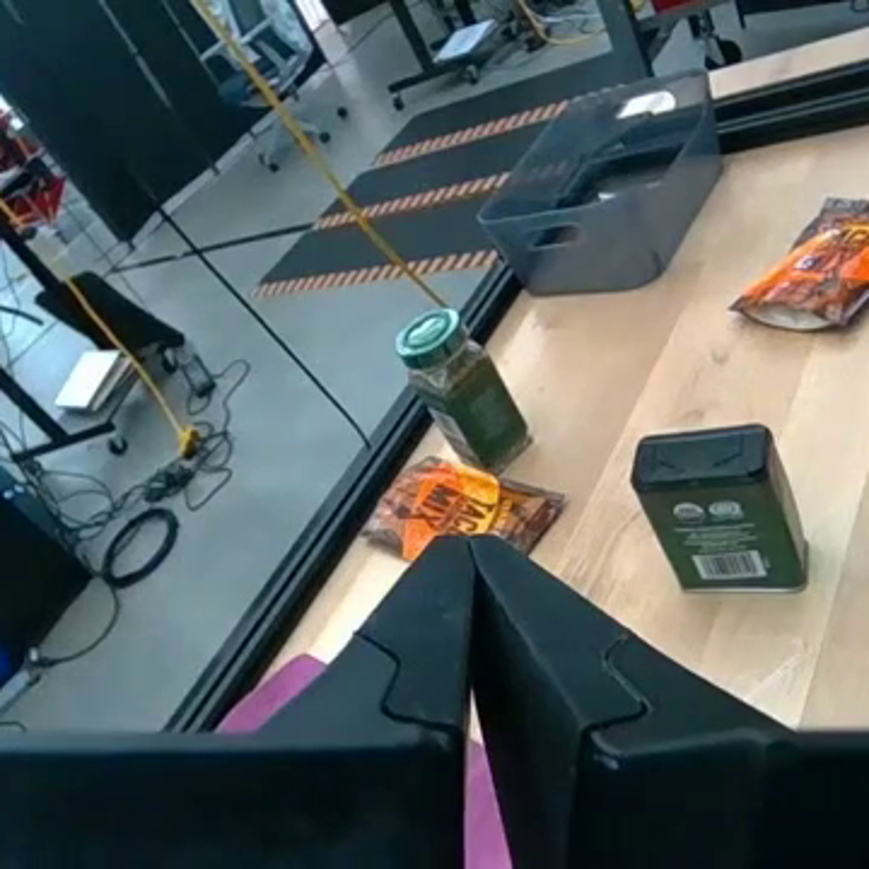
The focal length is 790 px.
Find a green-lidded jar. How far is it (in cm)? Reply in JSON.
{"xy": [455, 375], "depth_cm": 48.5}
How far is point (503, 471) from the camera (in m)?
0.527
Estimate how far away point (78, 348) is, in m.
3.646
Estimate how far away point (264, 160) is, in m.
5.505
